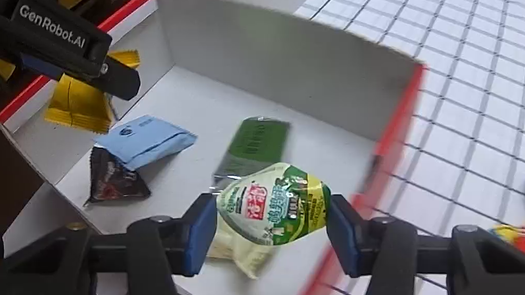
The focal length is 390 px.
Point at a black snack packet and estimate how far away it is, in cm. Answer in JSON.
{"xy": [112, 182], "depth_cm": 30.7}
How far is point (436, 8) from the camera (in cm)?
49.2
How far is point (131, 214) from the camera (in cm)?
31.3
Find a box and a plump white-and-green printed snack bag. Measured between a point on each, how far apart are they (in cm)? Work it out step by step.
Box: at (218, 62), depth ≈ 39.5 cm
Plump white-and-green printed snack bag: at (276, 205), depth ≈ 13.3 cm
Difference in the image plane ≈ 10.1 cm
Depth difference = 39.5 - 13.3 = 26.2 cm
Total distance = √(difference in the image plane² + depth difference²) = √(10.1² + 26.2²) = 28.1 cm
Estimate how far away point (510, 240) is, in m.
0.257
